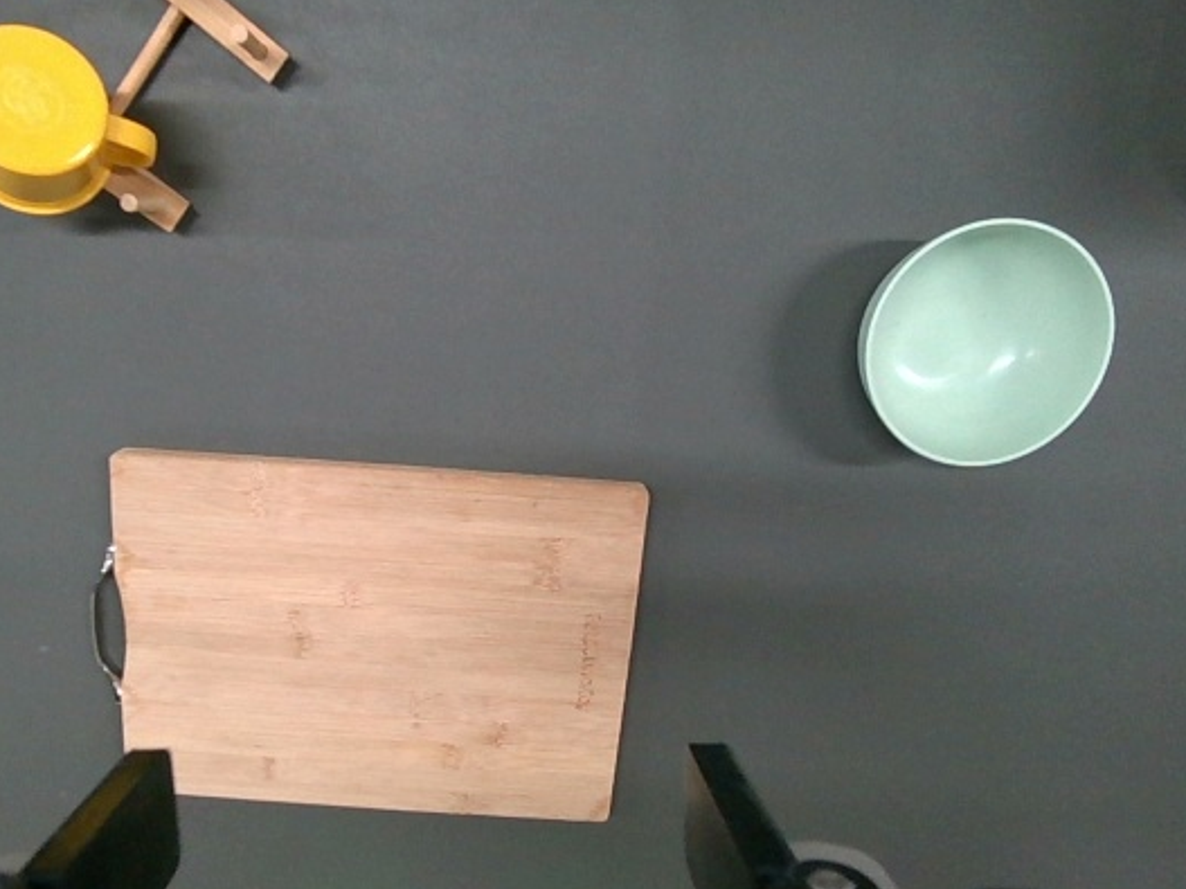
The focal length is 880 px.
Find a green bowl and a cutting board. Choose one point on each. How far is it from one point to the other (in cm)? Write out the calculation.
Green bowl: pixel (984, 349), depth ≈ 51.2 cm
Cutting board: pixel (358, 633), depth ≈ 55.8 cm
Difference across the image ≈ 41.5 cm
Depth difference = 55.8 - 51.2 = 4.6 cm
Total distance = √(difference across the image² + depth difference²) = √(41.5² + 4.6²) = 41.8 cm
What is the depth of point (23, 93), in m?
0.389
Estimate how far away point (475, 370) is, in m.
0.526
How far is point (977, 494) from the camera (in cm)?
54.6
